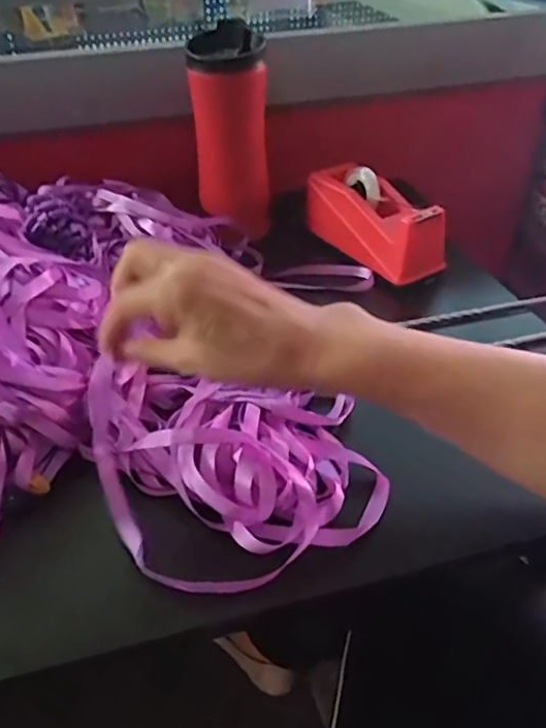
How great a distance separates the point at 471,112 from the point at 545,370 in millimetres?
563

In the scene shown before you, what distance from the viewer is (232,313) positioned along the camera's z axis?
32.4cm

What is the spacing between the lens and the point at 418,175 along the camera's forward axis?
0.880 meters

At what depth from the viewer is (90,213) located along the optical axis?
62.1cm

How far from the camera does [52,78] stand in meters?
0.618

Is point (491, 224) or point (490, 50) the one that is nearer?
point (490, 50)

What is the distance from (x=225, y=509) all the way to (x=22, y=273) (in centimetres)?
24.6

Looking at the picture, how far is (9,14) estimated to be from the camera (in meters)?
2.223

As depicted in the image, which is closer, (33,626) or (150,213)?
(33,626)

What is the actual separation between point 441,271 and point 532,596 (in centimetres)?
29.5

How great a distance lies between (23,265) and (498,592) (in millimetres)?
453

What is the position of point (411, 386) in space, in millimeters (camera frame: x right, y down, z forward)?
(73, 12, 327)

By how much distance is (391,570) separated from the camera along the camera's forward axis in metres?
0.467

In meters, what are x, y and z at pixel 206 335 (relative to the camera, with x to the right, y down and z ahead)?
(-0.034, -0.015, 0.323)

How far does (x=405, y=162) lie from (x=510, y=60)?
0.174 metres

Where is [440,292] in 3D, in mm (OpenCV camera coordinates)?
(160, -68, 600)

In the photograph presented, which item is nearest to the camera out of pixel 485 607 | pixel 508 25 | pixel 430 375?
pixel 430 375

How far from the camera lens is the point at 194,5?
2254 millimetres

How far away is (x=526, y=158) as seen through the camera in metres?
0.825

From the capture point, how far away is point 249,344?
323 mm

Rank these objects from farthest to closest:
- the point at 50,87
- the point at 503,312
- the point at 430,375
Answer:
the point at 50,87 > the point at 503,312 > the point at 430,375

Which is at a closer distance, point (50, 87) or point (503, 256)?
point (50, 87)

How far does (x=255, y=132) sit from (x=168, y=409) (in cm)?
31.4
